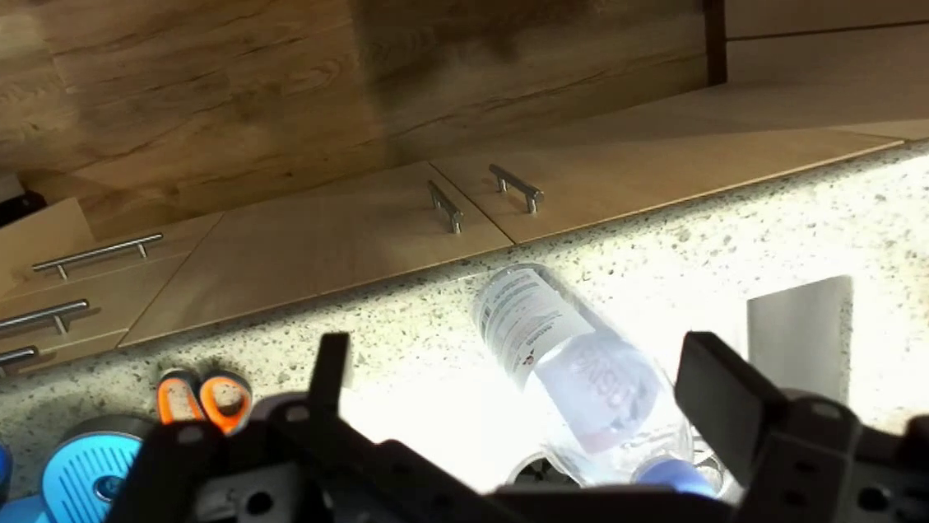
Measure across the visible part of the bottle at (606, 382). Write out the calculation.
Physical size ≈ 7.1 cm
Edge pixels: (534, 421), (650, 359)
Size in pixels = √((650 - 534)² + (421 - 359)²) = 132 px
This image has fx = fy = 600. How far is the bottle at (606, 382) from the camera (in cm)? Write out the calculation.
Depth = focal length × physical size / size in pixels = 600 × 7.1 / 132 = 32.3 cm
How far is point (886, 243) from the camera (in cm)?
51.3
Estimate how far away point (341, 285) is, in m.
0.507
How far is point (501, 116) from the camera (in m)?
1.318
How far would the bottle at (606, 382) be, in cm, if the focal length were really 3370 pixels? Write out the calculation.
Depth = focal length × physical size / size in pixels = 3370 × 7.1 / 132 = 181.3 cm
